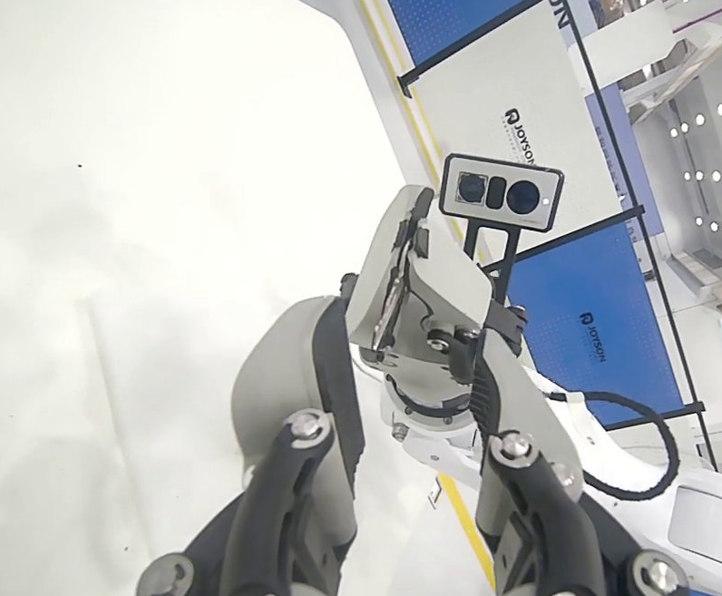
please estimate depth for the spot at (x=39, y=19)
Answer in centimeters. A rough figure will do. 28 centimeters
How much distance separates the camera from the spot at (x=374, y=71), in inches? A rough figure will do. 109 inches
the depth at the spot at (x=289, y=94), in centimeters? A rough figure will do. 49 centimeters
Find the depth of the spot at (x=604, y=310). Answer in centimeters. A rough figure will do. 286 centimeters
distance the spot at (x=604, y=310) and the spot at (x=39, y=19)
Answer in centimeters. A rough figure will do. 321 centimeters
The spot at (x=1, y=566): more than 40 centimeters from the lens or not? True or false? False
